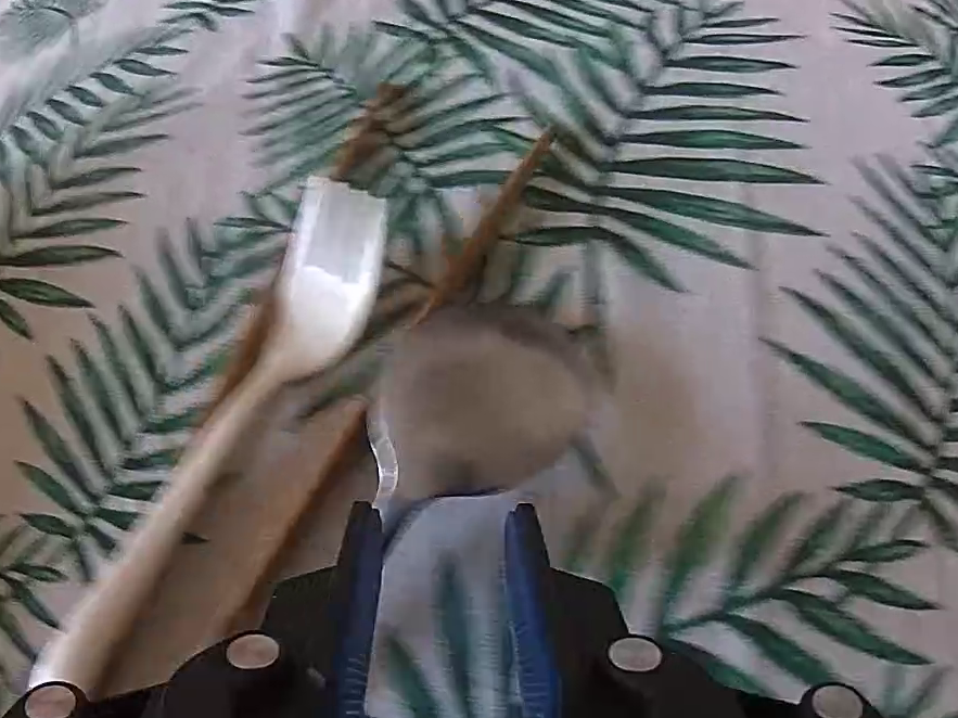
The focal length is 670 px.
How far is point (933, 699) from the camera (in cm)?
10.0
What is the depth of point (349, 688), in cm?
7.9
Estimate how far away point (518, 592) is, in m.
0.10
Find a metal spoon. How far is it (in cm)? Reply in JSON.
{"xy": [496, 400], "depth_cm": 13.9}
